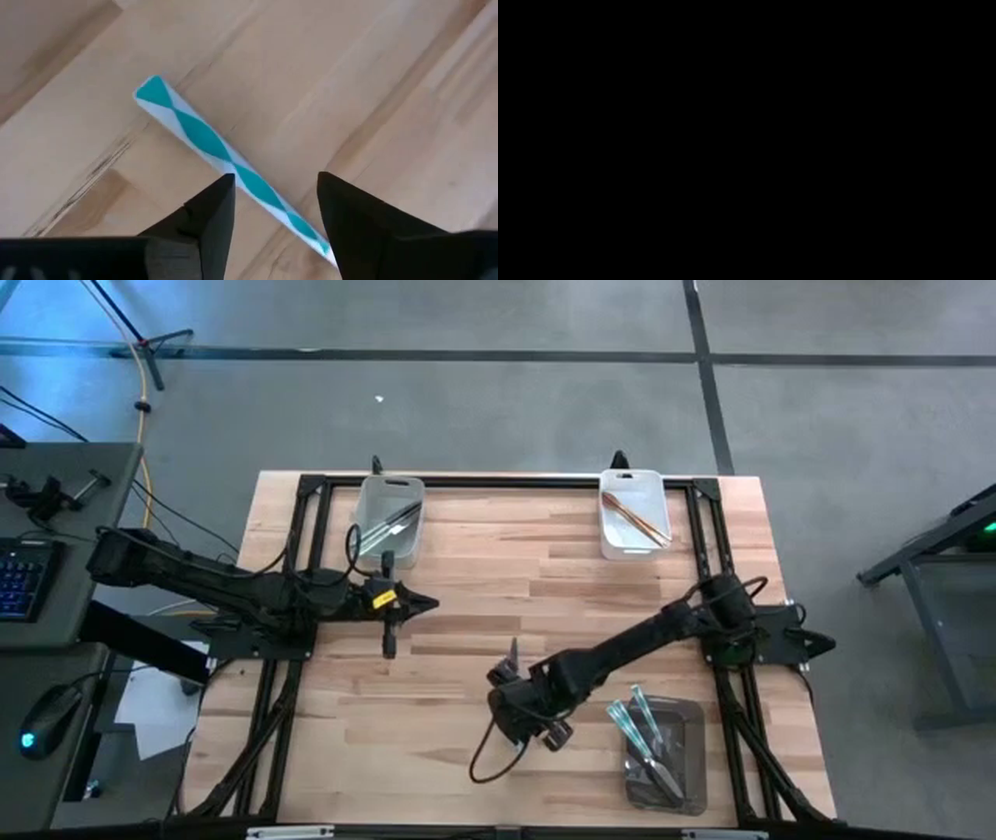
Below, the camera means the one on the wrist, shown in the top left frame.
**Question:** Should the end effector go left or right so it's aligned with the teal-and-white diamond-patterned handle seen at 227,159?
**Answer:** left

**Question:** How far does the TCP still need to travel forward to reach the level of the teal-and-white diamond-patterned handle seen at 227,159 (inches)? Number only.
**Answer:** 0.5

